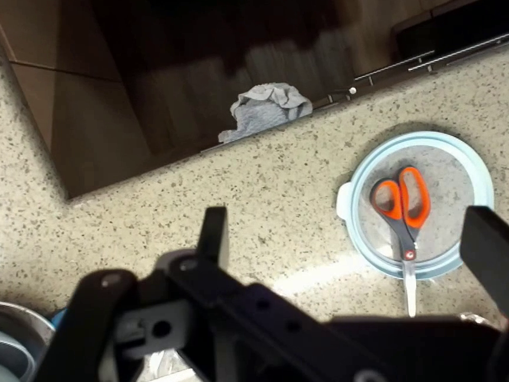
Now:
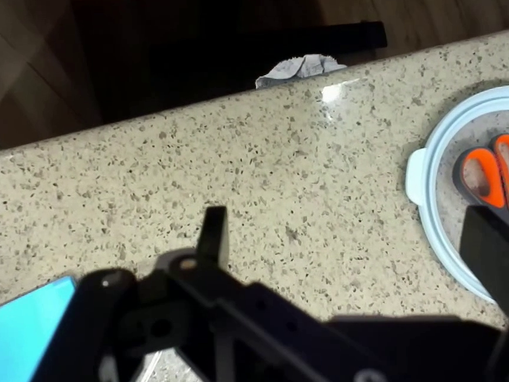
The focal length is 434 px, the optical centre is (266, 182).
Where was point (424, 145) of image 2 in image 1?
[351, 177]
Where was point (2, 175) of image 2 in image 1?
[77, 219]
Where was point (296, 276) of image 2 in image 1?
[266, 265]
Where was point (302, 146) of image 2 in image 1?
[267, 184]
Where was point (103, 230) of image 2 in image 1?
[145, 247]
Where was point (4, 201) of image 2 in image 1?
[82, 234]
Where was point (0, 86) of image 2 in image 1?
[49, 122]
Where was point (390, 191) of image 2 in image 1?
[327, 208]
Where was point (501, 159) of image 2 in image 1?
[402, 186]
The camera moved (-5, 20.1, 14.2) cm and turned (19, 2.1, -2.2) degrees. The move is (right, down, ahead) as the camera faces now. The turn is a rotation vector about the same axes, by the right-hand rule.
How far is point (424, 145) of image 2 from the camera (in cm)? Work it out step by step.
In image 1: (351, 177)
Lens distortion: small
With the camera's turn undone = (351, 177) rotated by (-19, -2.1, 2.2) degrees = (336, 329)
Disparity in y = 329 - 145 = 184 px
Pixels from centre = 329 - 182 = 147 px
Depth = (focal length × move down - pixels from centre × move ahead) / disparity = (434 × 20.1 - 147 × 14.2) / 184 = (8723.4 - 2087.4) / 184 = 6636 / 184 = 36.1 cm
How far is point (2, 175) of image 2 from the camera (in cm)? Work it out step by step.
In image 1: (77, 219)
Lens distortion: small
With the camera's turn undone = (77, 219) rotated by (-19, -2.1, 2.2) degrees = (36, 367)
Disparity in y = 367 - 175 = 192 px
Pixels from centre = 367 - 182 = 185 px
Depth = (focal length × move down - pixels from centre × move ahead) / disparity = (434 × 20.1 - 185 × 14.2) / 192 = (8723.4 - 2627) / 192 = 6096.4 / 192 = 31.8 cm
